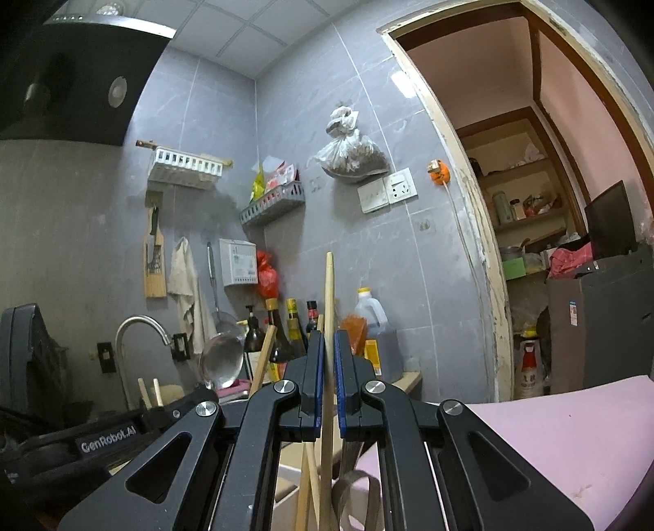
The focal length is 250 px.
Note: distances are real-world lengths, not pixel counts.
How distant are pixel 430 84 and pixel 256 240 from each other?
1751 millimetres

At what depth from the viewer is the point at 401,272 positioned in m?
0.650

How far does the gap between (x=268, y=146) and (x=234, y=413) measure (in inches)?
45.15

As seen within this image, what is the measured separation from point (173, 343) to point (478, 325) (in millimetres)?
829

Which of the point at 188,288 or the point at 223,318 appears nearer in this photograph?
the point at 188,288

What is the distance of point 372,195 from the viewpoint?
27.29 inches

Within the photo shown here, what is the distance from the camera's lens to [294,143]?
35.93 inches

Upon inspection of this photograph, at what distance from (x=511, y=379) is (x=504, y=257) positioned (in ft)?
4.103

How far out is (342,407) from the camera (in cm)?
7.3

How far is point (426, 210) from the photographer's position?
606mm

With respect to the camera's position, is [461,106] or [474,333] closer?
[474,333]

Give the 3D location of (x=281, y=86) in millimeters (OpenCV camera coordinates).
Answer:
(-212, -927, 990)

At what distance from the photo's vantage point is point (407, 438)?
0.177ft

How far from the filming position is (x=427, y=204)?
1.978 feet

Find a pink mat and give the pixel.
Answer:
(552,441)

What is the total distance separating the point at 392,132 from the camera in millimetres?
654

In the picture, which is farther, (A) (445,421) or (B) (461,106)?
(B) (461,106)

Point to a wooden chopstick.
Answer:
[329, 294]

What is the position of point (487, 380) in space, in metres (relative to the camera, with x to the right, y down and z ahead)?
(0.409, 0.270, 0.494)
